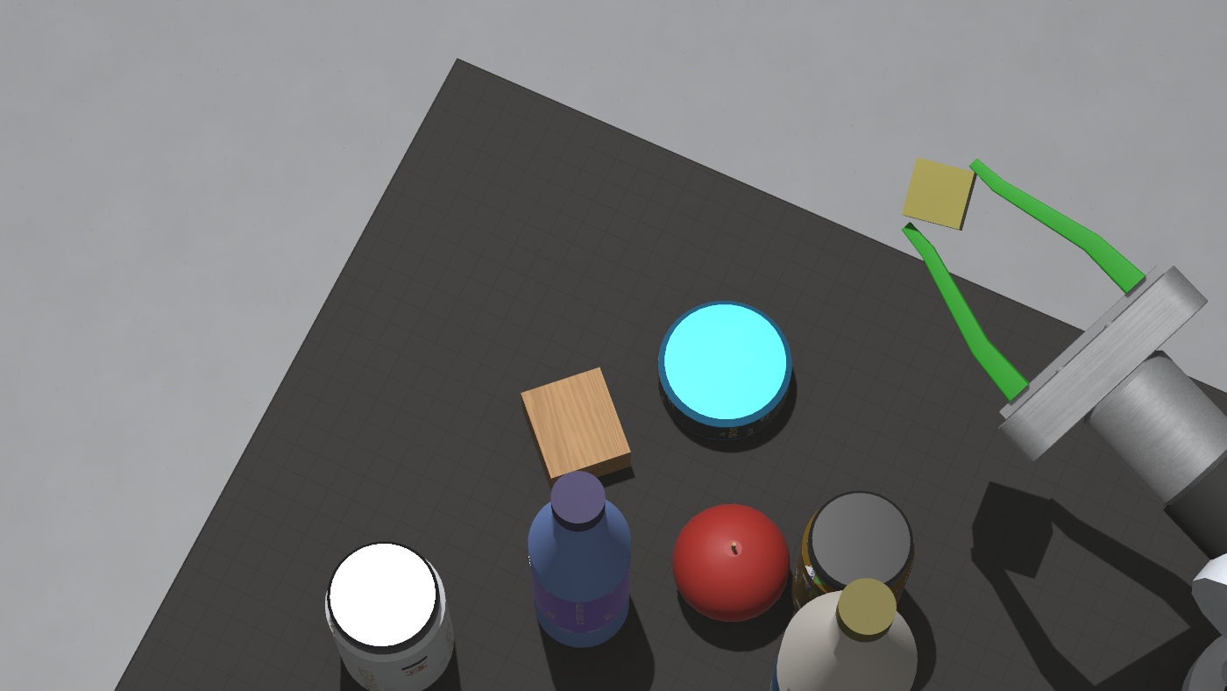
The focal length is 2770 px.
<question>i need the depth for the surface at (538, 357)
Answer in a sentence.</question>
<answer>The surface at (538, 357) sits about 5.9 ft away.</answer>
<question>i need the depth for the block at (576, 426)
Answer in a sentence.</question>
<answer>The block at (576, 426) sits about 5.7 ft away.</answer>
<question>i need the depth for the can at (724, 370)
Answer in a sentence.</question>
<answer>The can at (724, 370) sits about 5.7 ft away.</answer>
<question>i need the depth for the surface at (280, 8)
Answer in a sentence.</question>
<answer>The surface at (280, 8) sits about 9.3 ft away.</answer>
